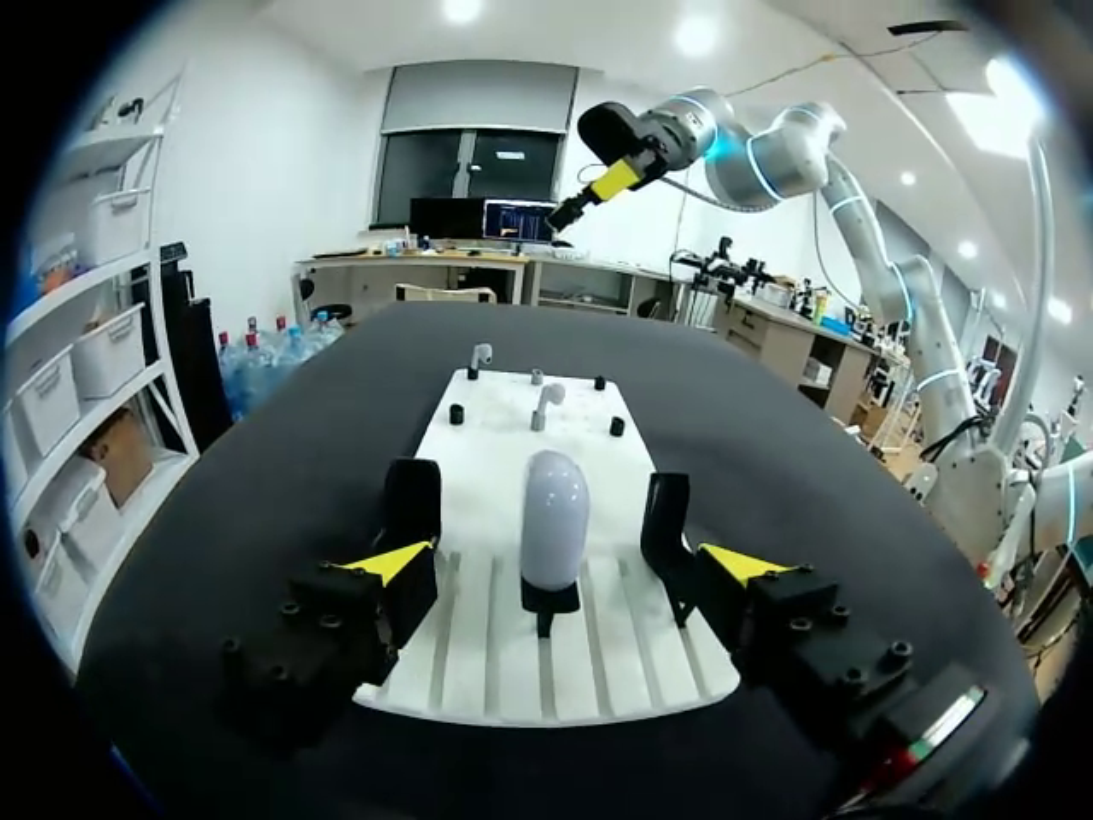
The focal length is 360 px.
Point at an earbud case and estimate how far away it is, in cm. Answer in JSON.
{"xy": [555, 509], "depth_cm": 11.7}
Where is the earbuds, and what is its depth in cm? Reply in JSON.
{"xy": [547, 395], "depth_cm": 25.7}
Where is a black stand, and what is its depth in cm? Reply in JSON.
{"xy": [543, 602], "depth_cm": 11.5}
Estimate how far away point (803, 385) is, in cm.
190.3
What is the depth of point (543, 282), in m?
2.579
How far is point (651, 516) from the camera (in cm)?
16.1
